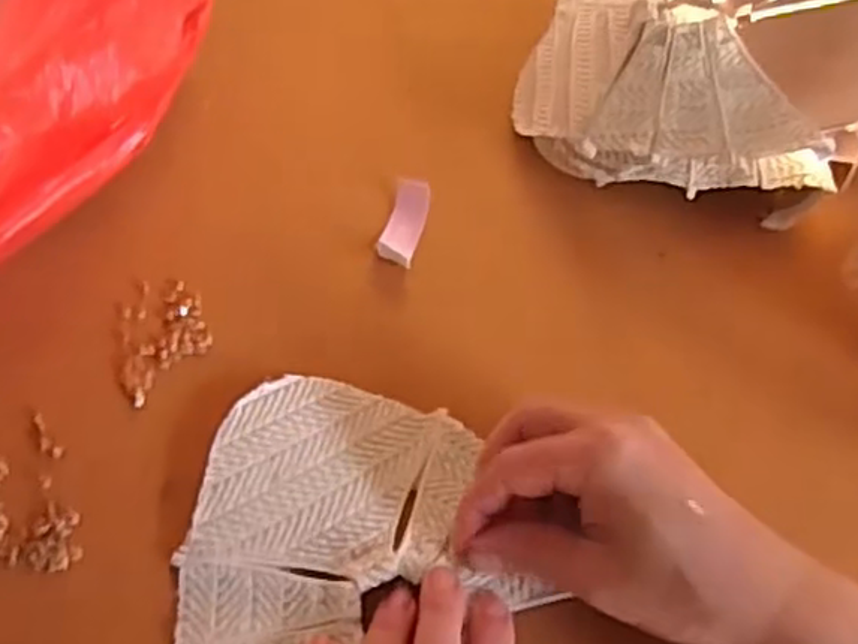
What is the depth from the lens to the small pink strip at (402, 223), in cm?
49.1
